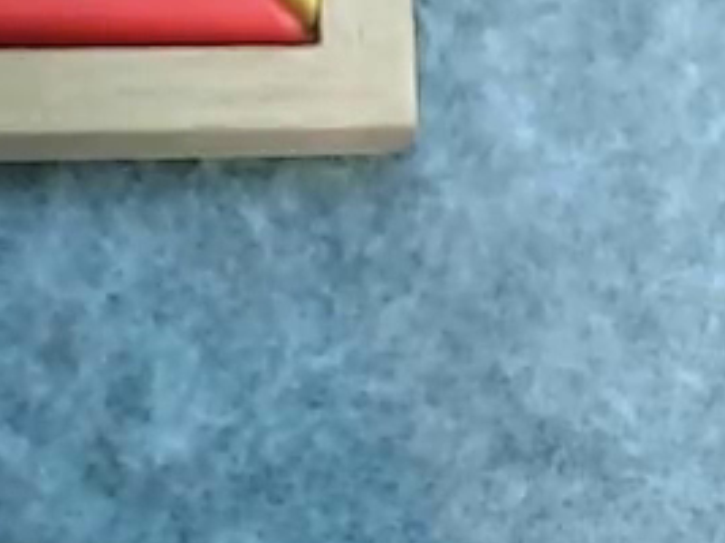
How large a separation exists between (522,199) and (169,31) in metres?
0.042

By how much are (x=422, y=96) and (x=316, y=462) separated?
0.142 ft

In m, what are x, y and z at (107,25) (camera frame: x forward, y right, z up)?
(0.131, -0.026, 0.025)

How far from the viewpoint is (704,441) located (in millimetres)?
134

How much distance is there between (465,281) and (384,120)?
0.020 meters

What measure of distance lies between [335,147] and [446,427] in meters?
0.033

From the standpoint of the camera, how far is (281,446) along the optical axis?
13.2 cm

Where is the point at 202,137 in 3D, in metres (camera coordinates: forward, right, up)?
(0.131, -0.017, 0.014)

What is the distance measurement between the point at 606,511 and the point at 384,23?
0.058 meters

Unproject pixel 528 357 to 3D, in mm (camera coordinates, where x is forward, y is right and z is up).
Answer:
(135, 18, -9)

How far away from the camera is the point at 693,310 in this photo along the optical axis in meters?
0.137

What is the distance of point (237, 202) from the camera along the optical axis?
138mm

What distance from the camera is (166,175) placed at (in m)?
0.138

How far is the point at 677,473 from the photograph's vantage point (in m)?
0.133

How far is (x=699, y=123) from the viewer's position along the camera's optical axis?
141mm

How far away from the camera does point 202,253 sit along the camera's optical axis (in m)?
0.137

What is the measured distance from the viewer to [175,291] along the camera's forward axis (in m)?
0.136
